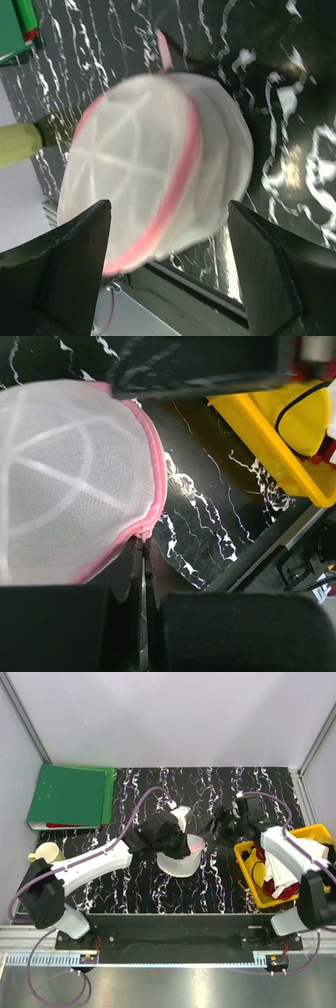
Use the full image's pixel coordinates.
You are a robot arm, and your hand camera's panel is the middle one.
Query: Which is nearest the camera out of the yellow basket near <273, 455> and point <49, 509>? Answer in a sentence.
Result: Comparing the yellow basket near <273, 455> with point <49, 509>, the nearer to the camera is point <49, 509>.
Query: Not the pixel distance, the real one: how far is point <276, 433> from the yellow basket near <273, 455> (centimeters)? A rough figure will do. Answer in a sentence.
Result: The estimated distance from the yellow basket near <273, 455> to point <276, 433> is 4 centimeters.
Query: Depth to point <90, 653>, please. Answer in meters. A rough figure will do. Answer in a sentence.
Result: The distance between the lens and point <90, 653> is 0.03 meters.
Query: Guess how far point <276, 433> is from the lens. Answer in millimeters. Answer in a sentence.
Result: The depth of point <276, 433> is 307 millimeters.
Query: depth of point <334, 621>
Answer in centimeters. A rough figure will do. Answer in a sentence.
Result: The estimated depth of point <334, 621> from the camera is 47 centimeters.
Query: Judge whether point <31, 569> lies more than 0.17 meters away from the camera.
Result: no
